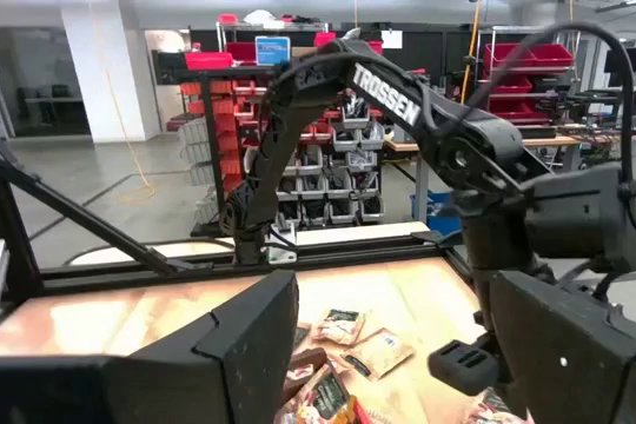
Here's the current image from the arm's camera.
Q1. How far in front of the end effector tip, along its axis, is the dark label at (330, 399)? Report lengths in centimeters. Reply in plain English.
A1. The gripper's remaining advance to be level with the dark label at (330, 399) is 18 centimeters.

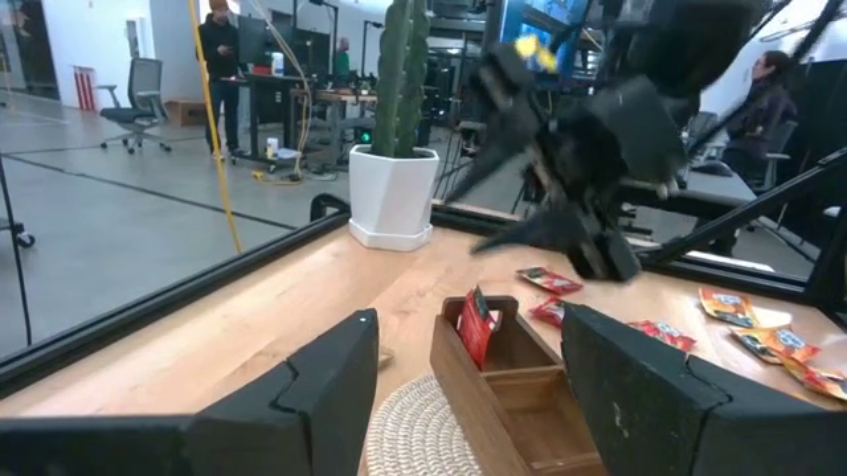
Q2. How far in front of the end effector tip, along its axis, is the wooden tray at (524, 448)? Report lengths in centimeters. Reply in plain English.
A2. The gripper's remaining advance to be level with the wooden tray at (524, 448) is 9 centimeters.

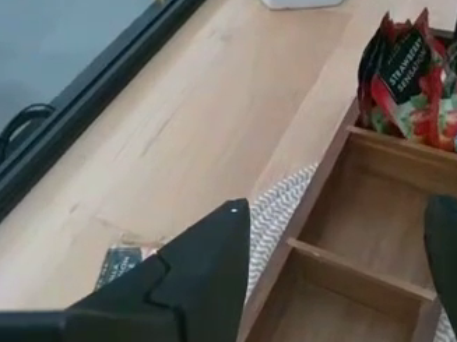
Q3. How far in front of the end effector tip, along its axis, is the wooden tray at (341, 310)? Report lengths in centimeters. Reply in plain English.
A3. The gripper's remaining advance to be level with the wooden tray at (341, 310) is 10 centimeters.

